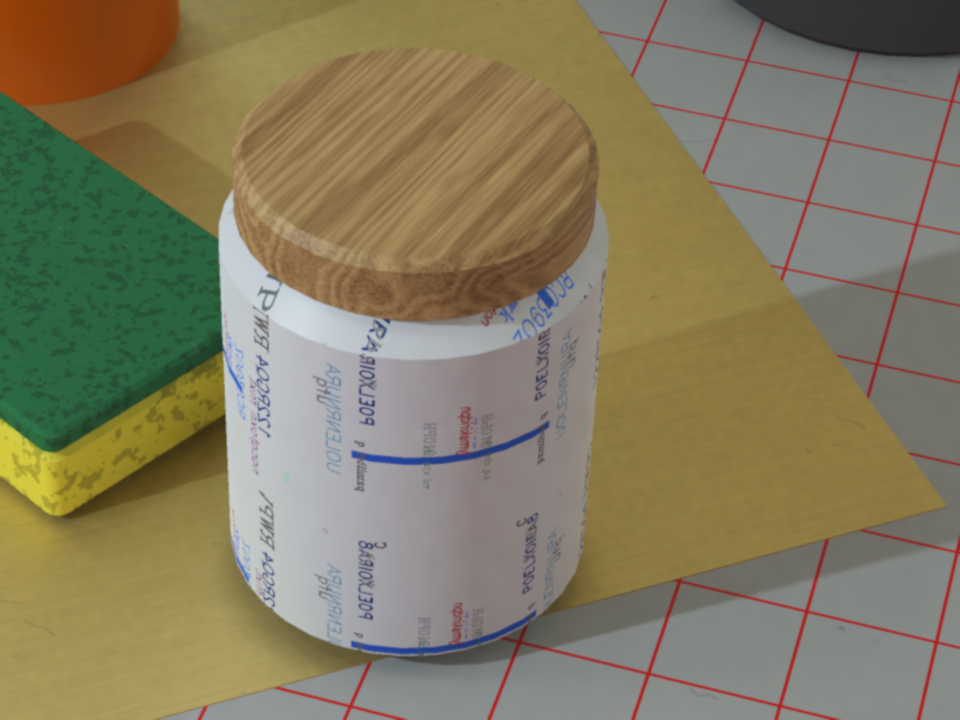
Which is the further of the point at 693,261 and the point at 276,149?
the point at 693,261

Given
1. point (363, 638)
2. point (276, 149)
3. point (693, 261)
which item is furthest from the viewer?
point (693, 261)

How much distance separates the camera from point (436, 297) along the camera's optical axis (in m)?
0.477

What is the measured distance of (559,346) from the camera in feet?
1.631

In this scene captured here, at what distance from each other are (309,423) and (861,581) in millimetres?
135

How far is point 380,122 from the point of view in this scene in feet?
1.651

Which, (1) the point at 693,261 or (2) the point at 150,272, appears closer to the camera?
(2) the point at 150,272

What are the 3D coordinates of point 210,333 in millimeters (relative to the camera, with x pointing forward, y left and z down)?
(578, 59, -6)

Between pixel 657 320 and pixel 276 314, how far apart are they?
0.518ft

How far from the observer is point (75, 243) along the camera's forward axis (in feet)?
1.967

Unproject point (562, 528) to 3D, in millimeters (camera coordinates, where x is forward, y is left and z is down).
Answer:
(536, -17, 34)

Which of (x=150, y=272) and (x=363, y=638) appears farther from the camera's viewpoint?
(x=150, y=272)

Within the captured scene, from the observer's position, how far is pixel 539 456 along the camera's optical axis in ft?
1.681

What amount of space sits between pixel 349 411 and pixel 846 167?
22.3 cm

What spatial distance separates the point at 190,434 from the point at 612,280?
0.114m

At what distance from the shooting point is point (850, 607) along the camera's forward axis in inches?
22.00

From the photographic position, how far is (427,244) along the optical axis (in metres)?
0.476

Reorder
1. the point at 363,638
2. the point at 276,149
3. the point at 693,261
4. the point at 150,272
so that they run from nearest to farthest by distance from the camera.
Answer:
the point at 276,149 → the point at 363,638 → the point at 150,272 → the point at 693,261

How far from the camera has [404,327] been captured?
483mm

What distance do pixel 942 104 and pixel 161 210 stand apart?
0.216 m

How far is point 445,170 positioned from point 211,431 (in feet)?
0.408

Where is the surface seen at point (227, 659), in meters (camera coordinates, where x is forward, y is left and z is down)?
(0.542, 0.052, 0.061)

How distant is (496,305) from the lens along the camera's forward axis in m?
0.483
